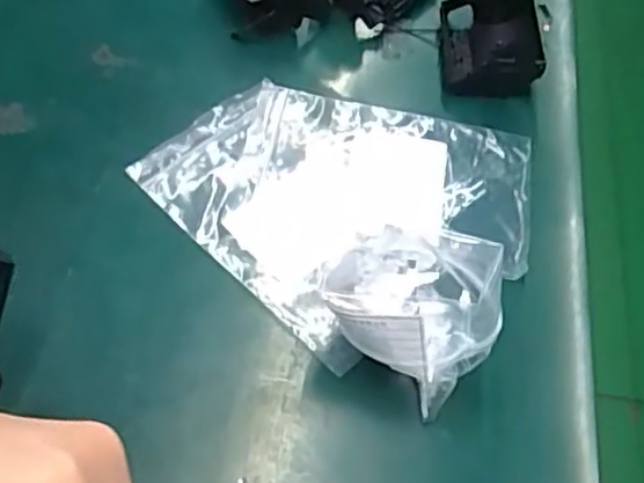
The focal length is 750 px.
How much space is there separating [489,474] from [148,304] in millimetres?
166

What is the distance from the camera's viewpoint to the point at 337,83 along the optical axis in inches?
17.07

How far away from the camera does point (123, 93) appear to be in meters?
0.41

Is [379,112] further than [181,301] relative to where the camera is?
Yes

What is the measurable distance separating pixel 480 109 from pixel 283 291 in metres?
0.17

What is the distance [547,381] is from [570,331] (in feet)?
0.09

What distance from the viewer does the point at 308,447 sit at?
313 mm

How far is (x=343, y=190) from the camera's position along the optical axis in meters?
0.38

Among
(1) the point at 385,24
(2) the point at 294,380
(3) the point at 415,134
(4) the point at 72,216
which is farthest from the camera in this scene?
(1) the point at 385,24

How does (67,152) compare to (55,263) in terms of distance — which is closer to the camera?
(55,263)

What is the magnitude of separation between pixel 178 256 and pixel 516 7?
25.4 centimetres

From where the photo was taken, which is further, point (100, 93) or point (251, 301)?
point (100, 93)

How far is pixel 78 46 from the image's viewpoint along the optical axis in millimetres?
432

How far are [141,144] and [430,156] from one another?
6.01 inches

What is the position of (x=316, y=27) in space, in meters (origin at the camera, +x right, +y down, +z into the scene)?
(-0.003, -0.130, 0.454)

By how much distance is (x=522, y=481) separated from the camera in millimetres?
310

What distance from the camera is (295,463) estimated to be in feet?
1.01

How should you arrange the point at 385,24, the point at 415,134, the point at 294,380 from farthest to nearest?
the point at 385,24 → the point at 415,134 → the point at 294,380

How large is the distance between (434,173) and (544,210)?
0.196 feet

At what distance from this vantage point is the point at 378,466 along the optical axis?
31.1 cm

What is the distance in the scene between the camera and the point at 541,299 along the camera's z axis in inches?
14.19

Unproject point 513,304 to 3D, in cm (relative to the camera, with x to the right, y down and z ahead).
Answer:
(9.2, 3.0, 36.3)

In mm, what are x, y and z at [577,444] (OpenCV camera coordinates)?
(107, 85, 317)
